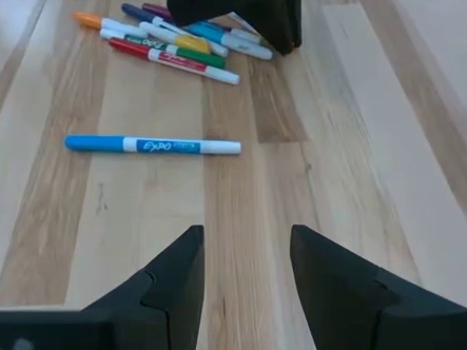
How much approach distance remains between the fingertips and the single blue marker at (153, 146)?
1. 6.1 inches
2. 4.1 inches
1

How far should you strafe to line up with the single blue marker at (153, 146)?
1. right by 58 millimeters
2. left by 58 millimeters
2

